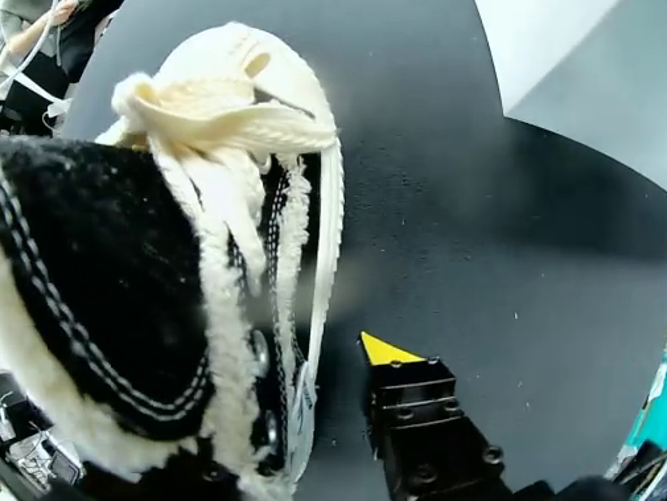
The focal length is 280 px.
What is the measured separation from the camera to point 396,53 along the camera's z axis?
0.13 meters

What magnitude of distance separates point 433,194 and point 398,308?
0.06 meters

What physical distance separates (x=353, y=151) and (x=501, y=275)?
104 mm

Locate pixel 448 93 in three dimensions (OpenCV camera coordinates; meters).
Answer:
(0.067, -0.090, 0.132)

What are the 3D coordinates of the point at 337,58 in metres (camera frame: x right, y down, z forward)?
(0.003, -0.112, 0.136)

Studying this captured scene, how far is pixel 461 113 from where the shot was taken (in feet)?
0.43

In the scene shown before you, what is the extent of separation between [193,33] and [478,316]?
0.27 meters

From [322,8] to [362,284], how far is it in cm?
18.2

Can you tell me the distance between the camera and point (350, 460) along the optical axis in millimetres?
137

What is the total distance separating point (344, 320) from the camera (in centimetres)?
13.7

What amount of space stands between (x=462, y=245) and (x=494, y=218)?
25 millimetres

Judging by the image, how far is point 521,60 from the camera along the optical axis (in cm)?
9.9

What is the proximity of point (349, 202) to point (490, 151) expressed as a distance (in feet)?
0.29

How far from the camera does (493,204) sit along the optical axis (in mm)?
132

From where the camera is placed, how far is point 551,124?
4.79 inches

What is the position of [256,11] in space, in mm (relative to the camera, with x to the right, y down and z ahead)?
(-54, -171, 139)

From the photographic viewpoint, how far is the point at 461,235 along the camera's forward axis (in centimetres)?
13.3

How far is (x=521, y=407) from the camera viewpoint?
0.13 metres
